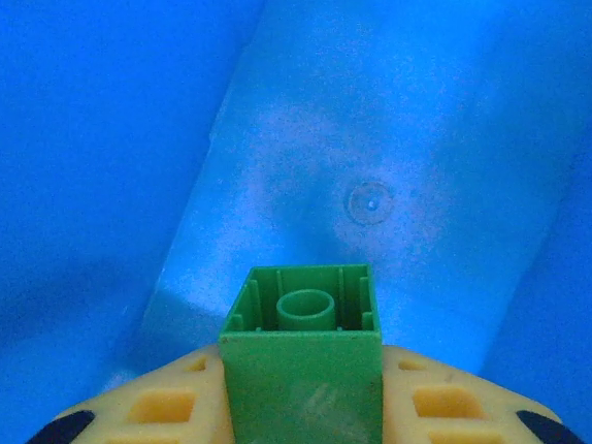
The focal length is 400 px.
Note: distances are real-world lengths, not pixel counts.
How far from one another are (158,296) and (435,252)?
10.5 cm

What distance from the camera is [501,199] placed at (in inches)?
5.80

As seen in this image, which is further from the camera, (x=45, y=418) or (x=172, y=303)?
(x=172, y=303)

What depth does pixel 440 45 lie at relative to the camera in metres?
0.14

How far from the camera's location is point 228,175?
0.15m

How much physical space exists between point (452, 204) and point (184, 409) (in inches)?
4.55

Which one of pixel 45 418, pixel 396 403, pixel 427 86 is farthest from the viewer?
pixel 427 86

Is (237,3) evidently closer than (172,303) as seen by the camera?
Yes

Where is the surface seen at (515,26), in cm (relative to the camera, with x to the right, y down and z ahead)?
(8.0, -7.1, 14.3)

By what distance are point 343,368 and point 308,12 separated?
0.12m

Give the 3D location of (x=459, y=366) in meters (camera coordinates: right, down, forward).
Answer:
(0.062, 0.054, 0.152)

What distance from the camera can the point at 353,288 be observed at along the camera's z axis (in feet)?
0.33

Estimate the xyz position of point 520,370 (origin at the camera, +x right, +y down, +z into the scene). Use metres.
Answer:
(0.074, 0.049, 0.131)

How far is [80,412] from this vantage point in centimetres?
6.5

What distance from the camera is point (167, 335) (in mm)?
152

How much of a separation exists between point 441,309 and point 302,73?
0.10 metres

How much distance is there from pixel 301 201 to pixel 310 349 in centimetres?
7.9

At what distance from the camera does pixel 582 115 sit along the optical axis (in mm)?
143

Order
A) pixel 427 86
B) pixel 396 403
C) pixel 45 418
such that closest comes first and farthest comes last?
1. pixel 396 403
2. pixel 45 418
3. pixel 427 86

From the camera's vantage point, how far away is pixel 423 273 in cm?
15.0

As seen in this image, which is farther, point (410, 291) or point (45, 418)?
point (410, 291)

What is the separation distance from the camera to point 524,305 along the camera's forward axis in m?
0.14

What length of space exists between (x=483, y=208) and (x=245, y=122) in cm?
9.3
